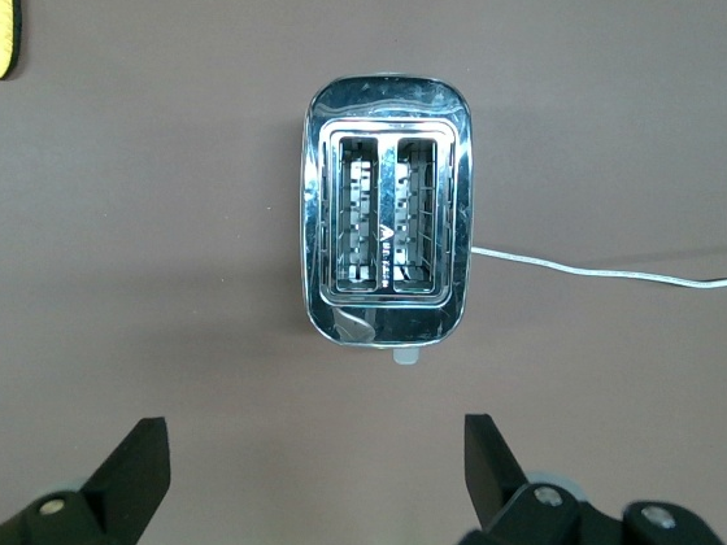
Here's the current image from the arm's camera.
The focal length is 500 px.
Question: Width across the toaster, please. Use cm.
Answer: I'd put it at 15.4 centimeters.

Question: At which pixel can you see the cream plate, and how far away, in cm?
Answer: The camera can't see the cream plate from here.

